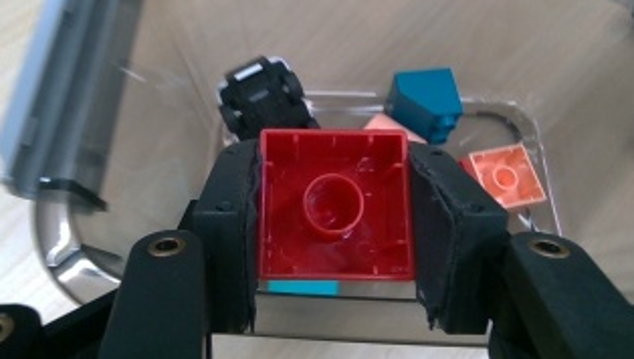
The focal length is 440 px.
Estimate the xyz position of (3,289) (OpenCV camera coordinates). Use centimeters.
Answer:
(-16.9, 5.9, 22.7)

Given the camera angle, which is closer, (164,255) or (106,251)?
(164,255)

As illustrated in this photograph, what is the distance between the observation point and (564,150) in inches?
10.66

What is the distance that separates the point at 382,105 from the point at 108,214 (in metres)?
0.18

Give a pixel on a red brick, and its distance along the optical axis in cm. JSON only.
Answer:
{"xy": [334, 206], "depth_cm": 10.9}

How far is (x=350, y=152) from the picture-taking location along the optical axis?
116 mm

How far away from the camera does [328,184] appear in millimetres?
106

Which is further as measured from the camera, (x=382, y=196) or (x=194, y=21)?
(x=194, y=21)

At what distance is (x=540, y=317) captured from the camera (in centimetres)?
6.2

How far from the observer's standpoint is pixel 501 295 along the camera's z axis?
0.254 ft

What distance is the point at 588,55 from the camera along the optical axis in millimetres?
297

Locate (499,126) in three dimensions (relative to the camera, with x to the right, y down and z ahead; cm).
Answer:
(11.1, -3.3, 27.1)

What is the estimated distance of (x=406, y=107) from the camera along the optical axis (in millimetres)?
242

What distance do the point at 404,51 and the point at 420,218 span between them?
0.724ft

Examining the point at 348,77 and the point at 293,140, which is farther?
the point at 348,77

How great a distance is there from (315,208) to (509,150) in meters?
0.17

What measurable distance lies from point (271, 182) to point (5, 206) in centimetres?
21.3

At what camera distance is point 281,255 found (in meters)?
0.10
